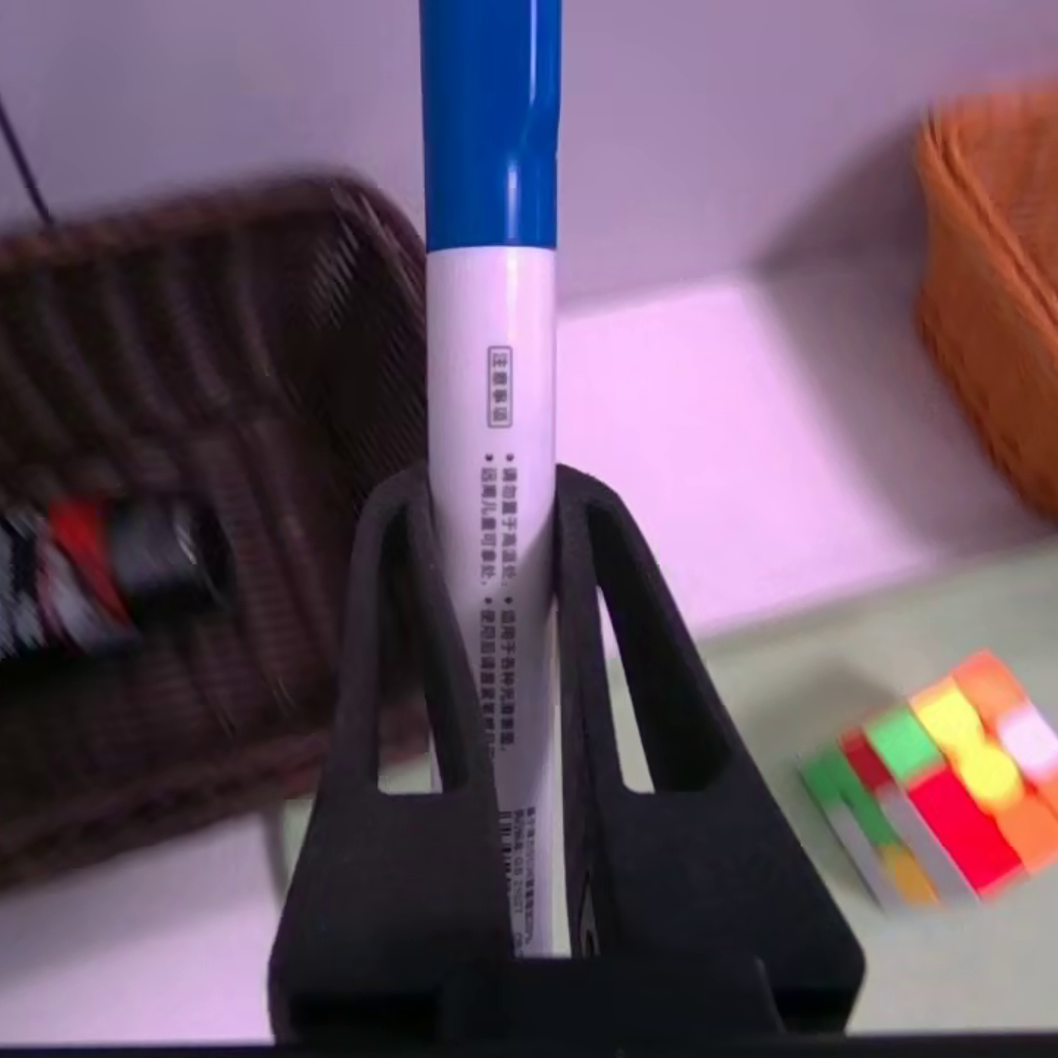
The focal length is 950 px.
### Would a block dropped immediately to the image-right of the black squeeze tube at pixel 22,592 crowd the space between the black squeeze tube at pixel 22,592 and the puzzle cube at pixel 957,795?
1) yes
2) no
1) yes

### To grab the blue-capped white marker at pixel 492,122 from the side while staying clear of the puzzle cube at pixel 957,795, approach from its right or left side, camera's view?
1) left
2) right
1) left

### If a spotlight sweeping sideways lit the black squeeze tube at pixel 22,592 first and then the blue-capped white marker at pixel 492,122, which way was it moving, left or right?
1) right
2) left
1) right

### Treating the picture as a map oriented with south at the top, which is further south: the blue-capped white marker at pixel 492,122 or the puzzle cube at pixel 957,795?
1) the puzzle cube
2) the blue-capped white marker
2) the blue-capped white marker

